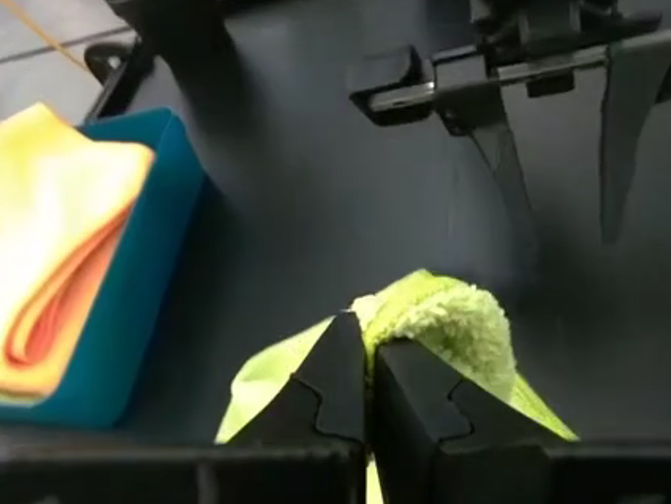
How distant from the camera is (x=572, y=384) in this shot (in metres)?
0.263

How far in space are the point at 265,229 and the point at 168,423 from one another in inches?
6.17

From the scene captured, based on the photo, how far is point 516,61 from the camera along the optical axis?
22.8 centimetres

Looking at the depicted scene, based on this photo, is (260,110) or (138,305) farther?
(260,110)

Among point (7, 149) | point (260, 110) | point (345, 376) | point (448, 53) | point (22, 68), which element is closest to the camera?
point (345, 376)

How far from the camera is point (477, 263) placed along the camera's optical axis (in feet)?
1.050

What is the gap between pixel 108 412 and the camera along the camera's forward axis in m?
0.320

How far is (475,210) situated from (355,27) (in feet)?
0.889

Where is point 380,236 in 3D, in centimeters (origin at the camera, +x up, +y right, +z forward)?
(1.0, 3.1, 35.7)

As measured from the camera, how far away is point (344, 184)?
0.396 m

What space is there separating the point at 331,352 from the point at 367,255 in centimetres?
26.8

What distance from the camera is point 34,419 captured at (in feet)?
1.028

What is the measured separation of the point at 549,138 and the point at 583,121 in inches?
0.98

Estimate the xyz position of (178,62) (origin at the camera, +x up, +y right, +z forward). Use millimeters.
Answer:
(219, -183, 585)

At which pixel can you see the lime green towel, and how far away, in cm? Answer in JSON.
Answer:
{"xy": [439, 324], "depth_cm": 10.1}

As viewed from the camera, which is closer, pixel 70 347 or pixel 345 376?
pixel 345 376

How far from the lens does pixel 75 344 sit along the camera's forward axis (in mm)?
293

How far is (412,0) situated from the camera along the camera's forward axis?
50.8 centimetres
